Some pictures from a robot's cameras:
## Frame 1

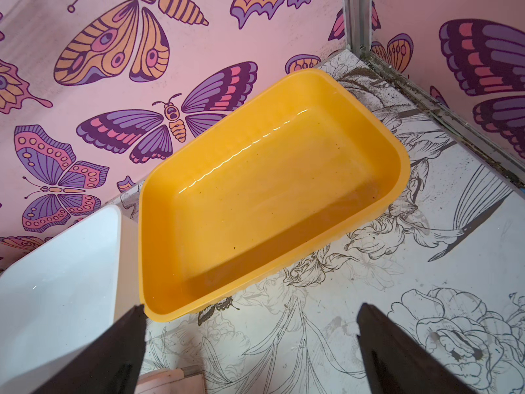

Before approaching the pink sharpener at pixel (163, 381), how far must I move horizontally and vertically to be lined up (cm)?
The lateral and vertical move bringing the gripper in line with the pink sharpener at pixel (163, 381) is 9.2 centimetres left and 17.3 centimetres down.

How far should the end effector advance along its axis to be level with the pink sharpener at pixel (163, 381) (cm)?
Along the tool axis, the pink sharpener at pixel (163, 381) sits beyond the tool tip by 5.9 centimetres.

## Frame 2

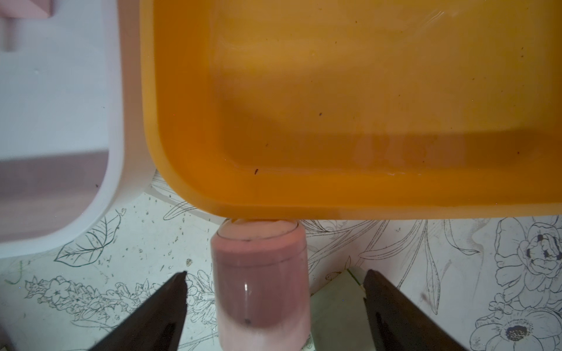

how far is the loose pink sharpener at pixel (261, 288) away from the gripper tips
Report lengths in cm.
The loose pink sharpener at pixel (261, 288) lies roughly 0.8 centimetres from the fingertips.

